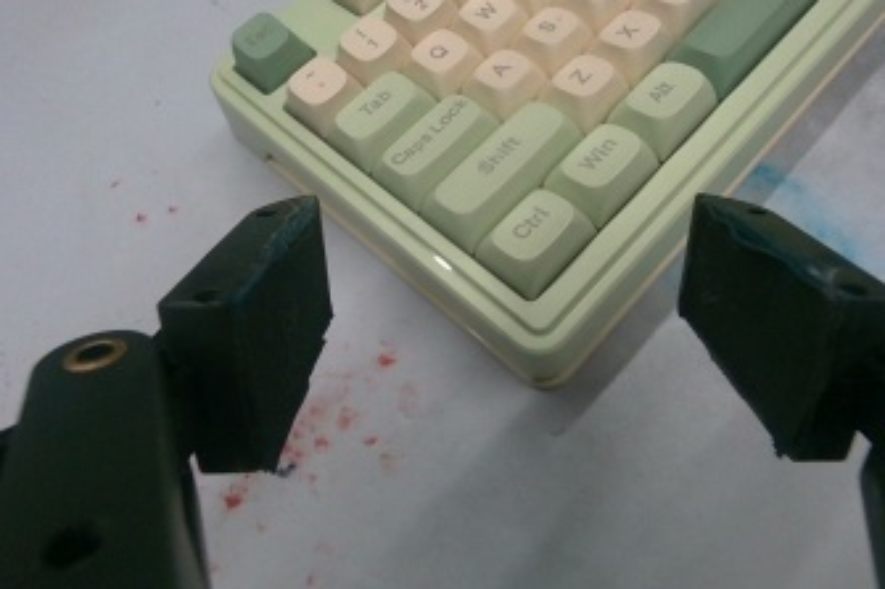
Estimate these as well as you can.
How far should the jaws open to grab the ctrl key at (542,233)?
2.3cm.
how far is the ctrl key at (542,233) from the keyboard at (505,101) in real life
4.1cm.
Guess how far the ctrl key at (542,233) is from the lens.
12.5cm.
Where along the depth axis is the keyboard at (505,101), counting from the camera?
14.6cm.
